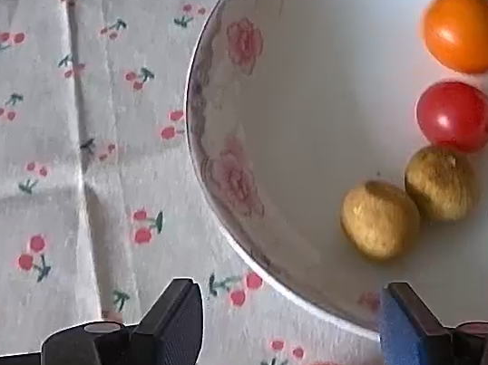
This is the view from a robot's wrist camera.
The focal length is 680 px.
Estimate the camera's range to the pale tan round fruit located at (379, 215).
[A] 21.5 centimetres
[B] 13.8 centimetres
A
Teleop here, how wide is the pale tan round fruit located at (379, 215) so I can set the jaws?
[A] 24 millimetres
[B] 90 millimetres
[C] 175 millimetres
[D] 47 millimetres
A
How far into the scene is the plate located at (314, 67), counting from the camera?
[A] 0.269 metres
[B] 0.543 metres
A
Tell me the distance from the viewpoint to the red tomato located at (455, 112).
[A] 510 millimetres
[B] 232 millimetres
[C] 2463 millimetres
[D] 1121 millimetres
B
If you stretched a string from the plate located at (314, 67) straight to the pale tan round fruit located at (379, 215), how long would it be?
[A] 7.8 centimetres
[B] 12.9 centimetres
A
